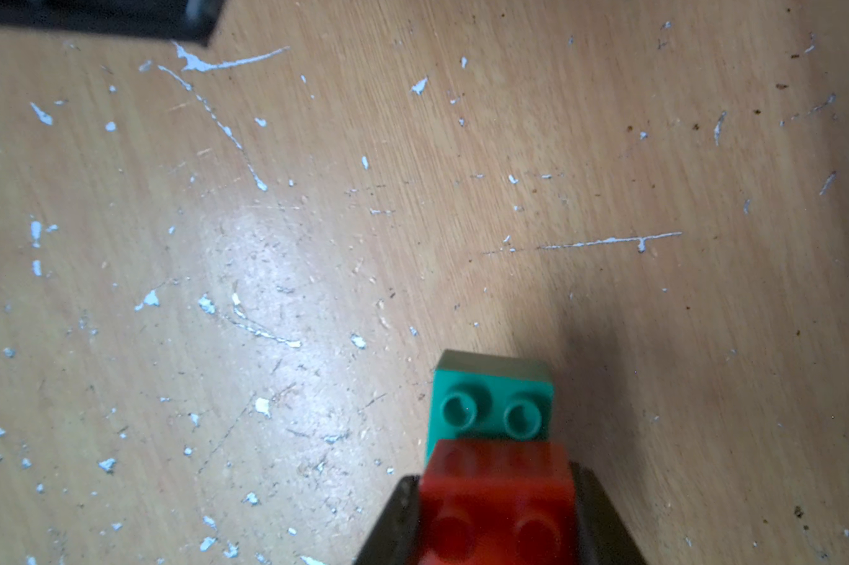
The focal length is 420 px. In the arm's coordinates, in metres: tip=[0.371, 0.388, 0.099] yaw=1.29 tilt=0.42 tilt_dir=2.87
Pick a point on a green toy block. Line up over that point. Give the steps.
Green toy block: at (493, 393)
Spot straight below the gripper: (481, 498)
Error right in the picture ≈ 0.003 m
Error up in the picture ≈ 0.020 m
Picture right, in the arm's axes = (cos(yaw), sin(yaw)) = (cos(1.29), sin(1.29)) = (0.277, 0.961)
Picture up, in the arm's axes = (-sin(yaw), cos(yaw)) = (-0.961, 0.277)
Move = error right × picture right + error up × picture up = 0.003 × (0.277, 0.961) + 0.020 × (-0.961, 0.277) = (-0.018, 0.008) m
Goal = tip + move = (0.371, 0.388) + (-0.018, 0.008) = (0.353, 0.396) m
Length of the move = √((-0.018)² + 0.008²) = 0.01970 m
Lined up already (within 0.02 m)? 0.01970 < 0.02, so yes
